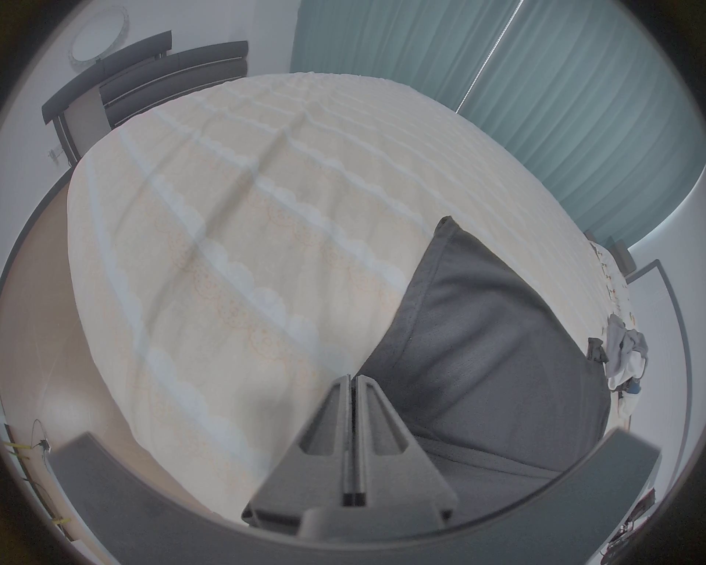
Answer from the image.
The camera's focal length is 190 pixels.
Query: What depth does the camera see pixel 271,137 at (centimetres)?
Result: ~18.8 cm
Query: Who's farther from the camera here, pixel 263,249 or pixel 304,361?
Result: Pixel 263,249
Query: Quick one: pixel 231,196 or pixel 510,260, which is farther out from the camera?
Result: Pixel 510,260
